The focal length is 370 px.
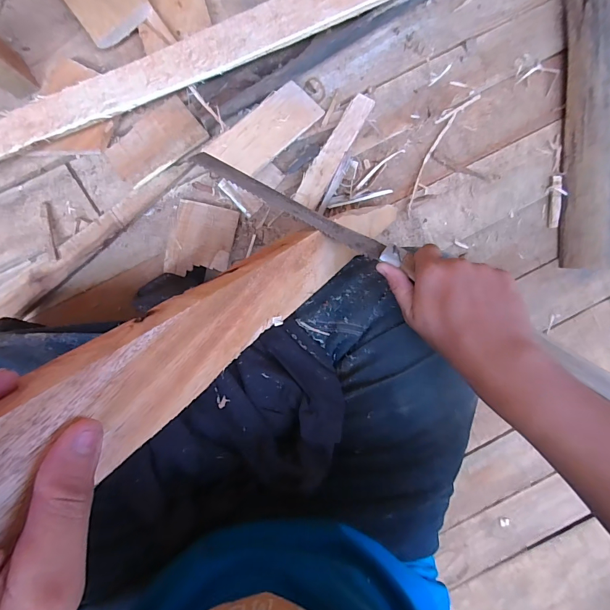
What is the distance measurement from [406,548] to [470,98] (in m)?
0.587

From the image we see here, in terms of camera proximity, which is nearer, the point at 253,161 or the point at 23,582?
the point at 23,582

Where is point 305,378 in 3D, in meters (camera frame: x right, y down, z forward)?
(0.001, 0.070, 0.349)

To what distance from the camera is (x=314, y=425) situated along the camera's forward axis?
1.105ft

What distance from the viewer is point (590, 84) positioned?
0.515 meters

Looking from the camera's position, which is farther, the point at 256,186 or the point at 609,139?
the point at 609,139

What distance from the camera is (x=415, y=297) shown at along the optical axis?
1.015 feet

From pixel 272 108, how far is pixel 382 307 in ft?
1.004

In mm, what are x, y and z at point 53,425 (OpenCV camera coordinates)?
(-95, 45, 138)

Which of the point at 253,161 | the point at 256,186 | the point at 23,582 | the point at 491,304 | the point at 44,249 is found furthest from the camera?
the point at 44,249

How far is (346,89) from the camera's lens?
1.701 ft

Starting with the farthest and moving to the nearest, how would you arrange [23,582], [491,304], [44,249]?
[44,249]
[491,304]
[23,582]

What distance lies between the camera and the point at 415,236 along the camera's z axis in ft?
1.764

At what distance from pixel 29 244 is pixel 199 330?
1.462 ft

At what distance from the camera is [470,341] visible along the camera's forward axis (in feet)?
0.904

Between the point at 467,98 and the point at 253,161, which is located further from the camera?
the point at 467,98

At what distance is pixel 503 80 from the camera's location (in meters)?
0.535

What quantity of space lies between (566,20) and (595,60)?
7.6 centimetres

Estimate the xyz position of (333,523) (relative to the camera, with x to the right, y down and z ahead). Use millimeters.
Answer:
(28, 211, 354)

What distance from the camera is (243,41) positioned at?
1.470 feet

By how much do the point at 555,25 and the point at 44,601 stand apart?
79.4 cm

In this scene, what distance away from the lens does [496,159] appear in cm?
54.2

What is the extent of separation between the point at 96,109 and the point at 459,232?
19.88 inches
